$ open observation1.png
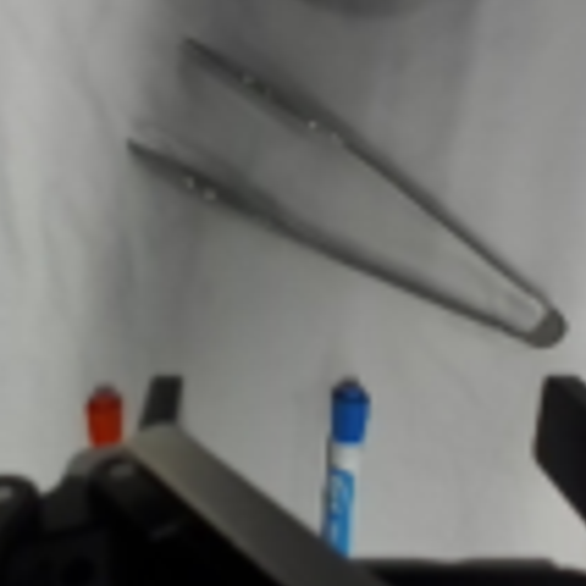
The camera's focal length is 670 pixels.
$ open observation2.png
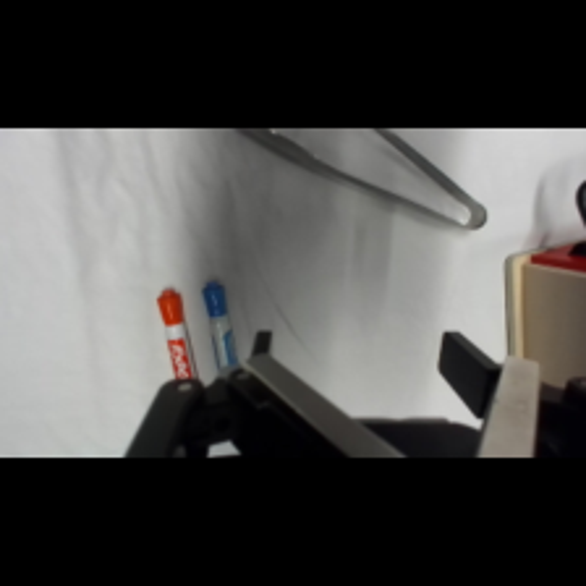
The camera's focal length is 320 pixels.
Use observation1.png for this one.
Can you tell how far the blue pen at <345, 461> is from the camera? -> Approximately 364 mm.
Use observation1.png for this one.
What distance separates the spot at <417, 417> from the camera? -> It's about 375 mm away.
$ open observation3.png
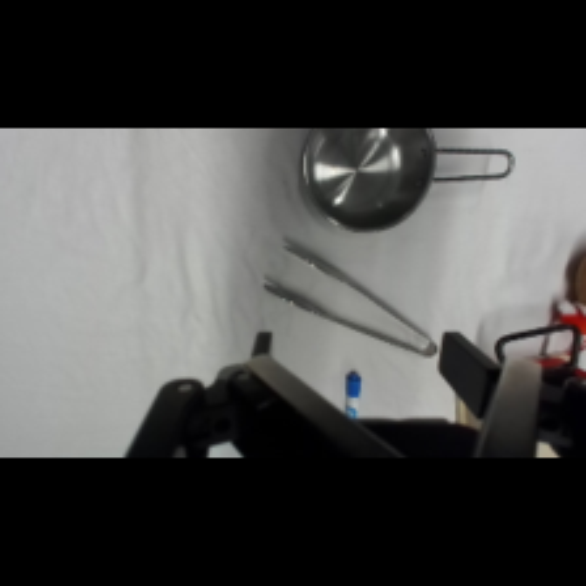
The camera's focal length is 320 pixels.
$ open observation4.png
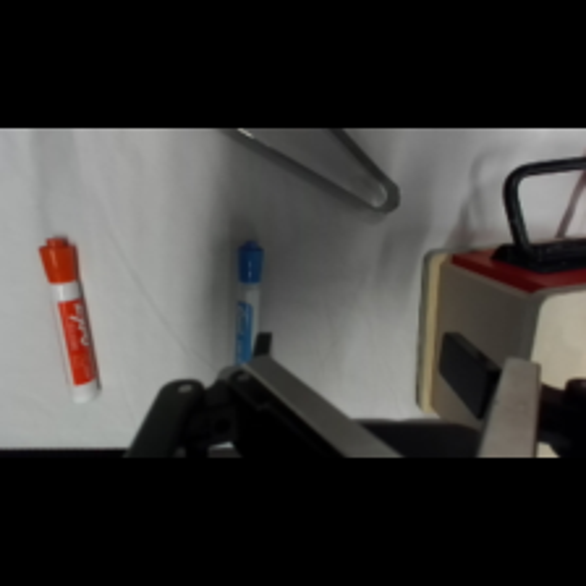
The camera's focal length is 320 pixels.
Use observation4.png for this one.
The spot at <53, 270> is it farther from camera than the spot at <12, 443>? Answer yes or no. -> no
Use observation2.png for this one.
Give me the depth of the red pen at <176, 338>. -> 284 mm, roughly.
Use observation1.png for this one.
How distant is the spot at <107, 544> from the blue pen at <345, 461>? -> roughly 273 mm
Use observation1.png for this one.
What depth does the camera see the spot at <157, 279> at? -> Approximately 332 mm.
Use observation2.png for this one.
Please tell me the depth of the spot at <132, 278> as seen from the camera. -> Estimated at 267 mm.
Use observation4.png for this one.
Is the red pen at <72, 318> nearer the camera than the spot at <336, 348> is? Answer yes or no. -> yes
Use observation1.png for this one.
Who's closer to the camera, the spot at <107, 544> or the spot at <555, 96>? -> It looks like the spot at <107, 544> is nearer.
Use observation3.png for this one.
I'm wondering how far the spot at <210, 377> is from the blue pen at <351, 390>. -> About 188 mm.
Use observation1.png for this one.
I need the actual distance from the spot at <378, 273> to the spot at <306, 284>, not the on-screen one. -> Just about 37 mm.
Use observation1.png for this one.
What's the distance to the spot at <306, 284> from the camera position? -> Depth: 345 mm.
